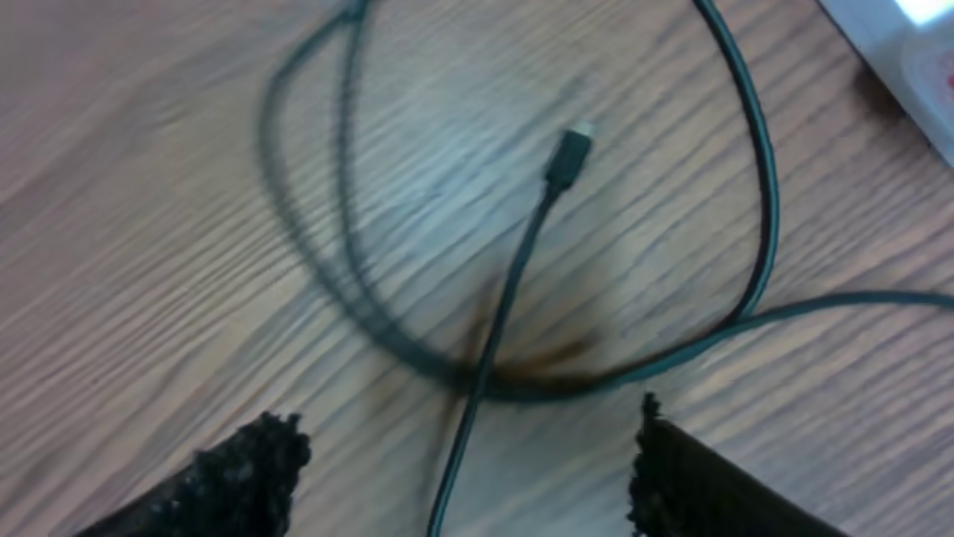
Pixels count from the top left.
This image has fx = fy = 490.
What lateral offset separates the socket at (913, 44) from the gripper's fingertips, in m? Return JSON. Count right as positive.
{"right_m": 0.141}
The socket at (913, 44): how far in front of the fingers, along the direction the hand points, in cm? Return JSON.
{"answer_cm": 10.0}
